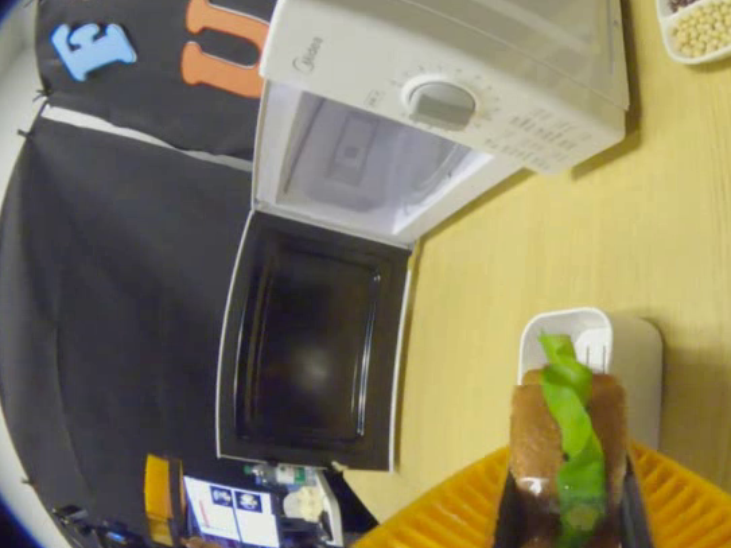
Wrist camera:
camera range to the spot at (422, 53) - 19.5 cm
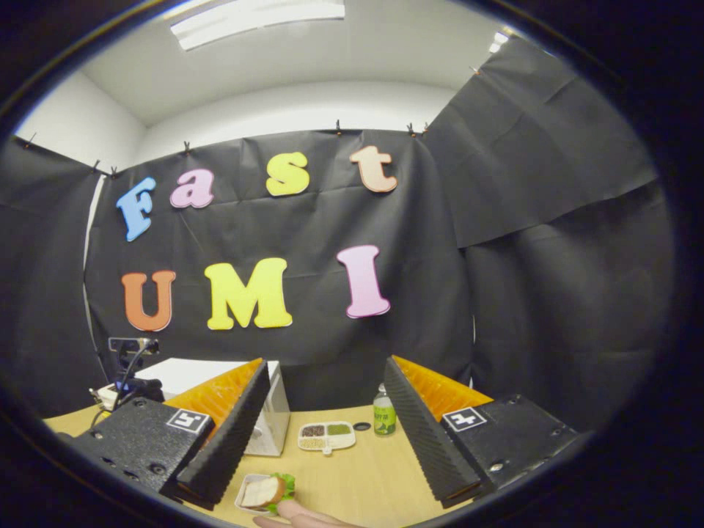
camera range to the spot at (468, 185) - 83.1 cm
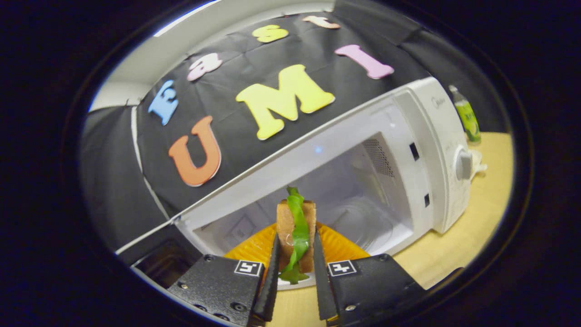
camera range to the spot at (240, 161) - 54.7 cm
